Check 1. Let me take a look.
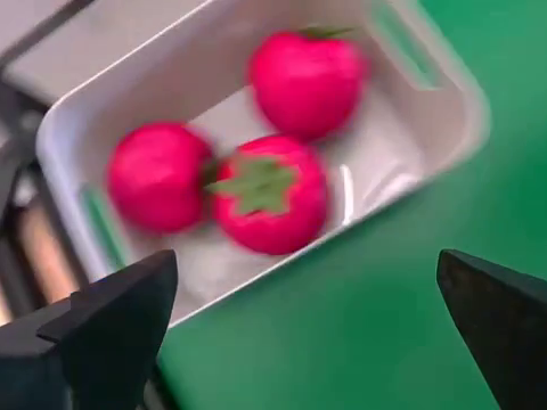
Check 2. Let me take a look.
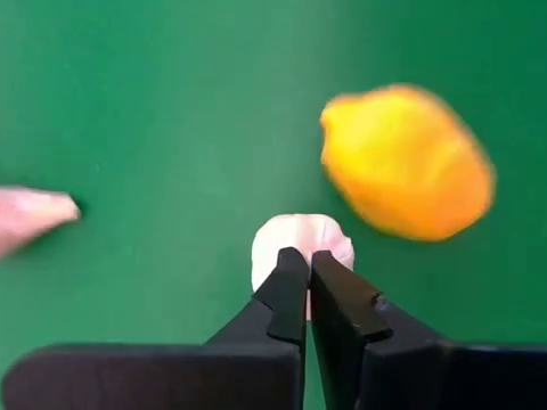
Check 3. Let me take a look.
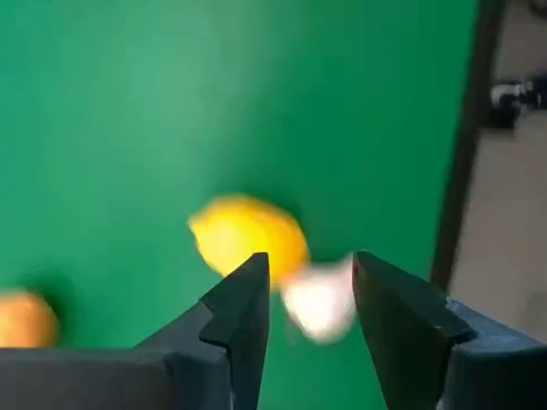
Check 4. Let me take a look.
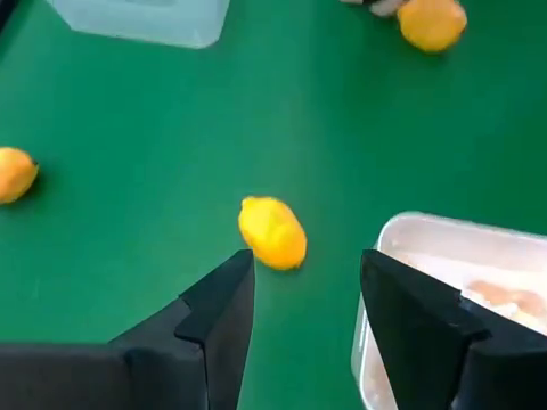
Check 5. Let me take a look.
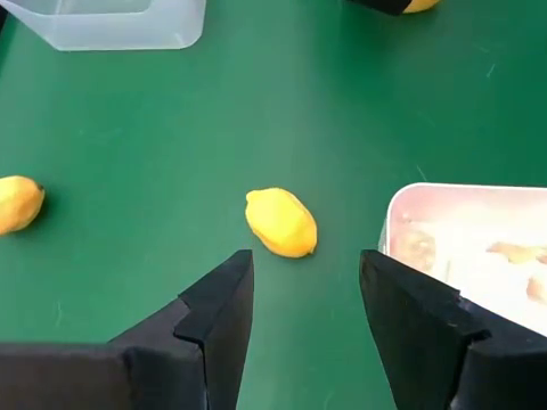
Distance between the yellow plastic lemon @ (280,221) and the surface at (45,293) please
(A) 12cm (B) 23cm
B
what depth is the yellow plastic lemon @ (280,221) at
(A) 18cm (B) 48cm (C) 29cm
C
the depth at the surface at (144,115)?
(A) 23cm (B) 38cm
B
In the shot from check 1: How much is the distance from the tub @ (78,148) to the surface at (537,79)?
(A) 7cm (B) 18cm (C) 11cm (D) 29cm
D
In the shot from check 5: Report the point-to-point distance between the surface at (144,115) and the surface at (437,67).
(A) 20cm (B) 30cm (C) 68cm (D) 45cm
B
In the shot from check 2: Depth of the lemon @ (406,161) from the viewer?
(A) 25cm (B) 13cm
B
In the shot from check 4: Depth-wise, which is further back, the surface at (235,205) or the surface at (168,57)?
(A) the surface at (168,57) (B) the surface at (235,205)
A
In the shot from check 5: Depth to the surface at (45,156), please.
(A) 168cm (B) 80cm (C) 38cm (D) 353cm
C
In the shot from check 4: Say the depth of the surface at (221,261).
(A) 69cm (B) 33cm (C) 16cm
B
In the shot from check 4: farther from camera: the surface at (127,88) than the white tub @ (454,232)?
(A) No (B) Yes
B
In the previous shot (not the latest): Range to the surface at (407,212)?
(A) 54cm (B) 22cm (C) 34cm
C
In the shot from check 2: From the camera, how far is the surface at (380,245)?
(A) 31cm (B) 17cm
B
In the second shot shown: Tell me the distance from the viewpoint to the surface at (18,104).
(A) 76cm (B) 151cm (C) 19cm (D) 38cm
C
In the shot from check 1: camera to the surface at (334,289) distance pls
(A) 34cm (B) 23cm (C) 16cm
B
